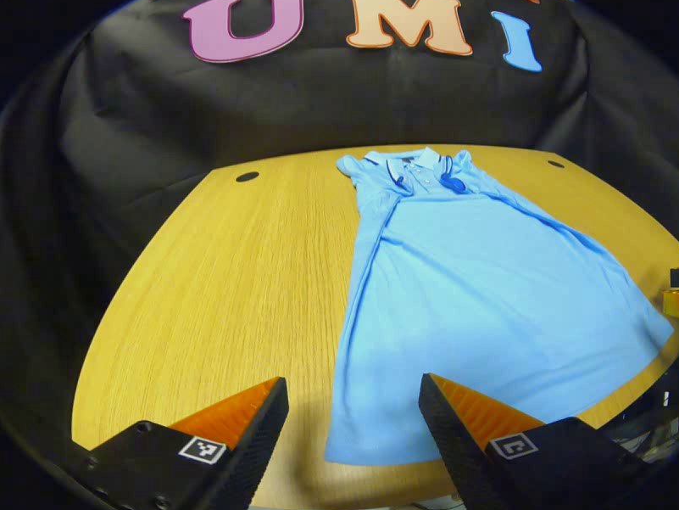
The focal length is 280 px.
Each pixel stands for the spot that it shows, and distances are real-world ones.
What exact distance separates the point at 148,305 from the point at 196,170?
509 mm

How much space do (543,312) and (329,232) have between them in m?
0.27

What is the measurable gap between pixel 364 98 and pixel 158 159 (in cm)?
54.6

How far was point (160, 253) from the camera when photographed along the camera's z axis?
346 mm

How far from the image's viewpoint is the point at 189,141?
0.56 meters

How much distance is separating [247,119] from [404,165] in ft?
1.31

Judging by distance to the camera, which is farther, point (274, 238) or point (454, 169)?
point (454, 169)

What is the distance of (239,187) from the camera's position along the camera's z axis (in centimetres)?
50.7

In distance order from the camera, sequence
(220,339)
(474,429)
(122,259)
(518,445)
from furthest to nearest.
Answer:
(122,259) > (220,339) > (474,429) > (518,445)

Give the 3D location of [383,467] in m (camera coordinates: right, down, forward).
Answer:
(0.027, 0.158, 0.124)

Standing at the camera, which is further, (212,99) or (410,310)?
(212,99)

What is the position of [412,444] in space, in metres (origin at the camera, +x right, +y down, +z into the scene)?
(0.048, 0.144, 0.136)

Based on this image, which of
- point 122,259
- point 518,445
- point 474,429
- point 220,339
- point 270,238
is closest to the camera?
point 518,445

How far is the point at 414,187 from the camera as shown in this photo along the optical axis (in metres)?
0.41

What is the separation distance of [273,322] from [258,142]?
56.3 centimetres

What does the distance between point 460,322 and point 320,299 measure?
13.2cm

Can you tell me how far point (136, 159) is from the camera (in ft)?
1.73

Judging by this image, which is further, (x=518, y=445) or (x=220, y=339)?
(x=220, y=339)

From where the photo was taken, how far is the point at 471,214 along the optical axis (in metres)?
0.34

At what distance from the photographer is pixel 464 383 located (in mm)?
167

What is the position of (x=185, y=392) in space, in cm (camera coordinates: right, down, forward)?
(-13.4, 12.9, 17.6)

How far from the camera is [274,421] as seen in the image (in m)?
0.11

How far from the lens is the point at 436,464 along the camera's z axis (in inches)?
4.71
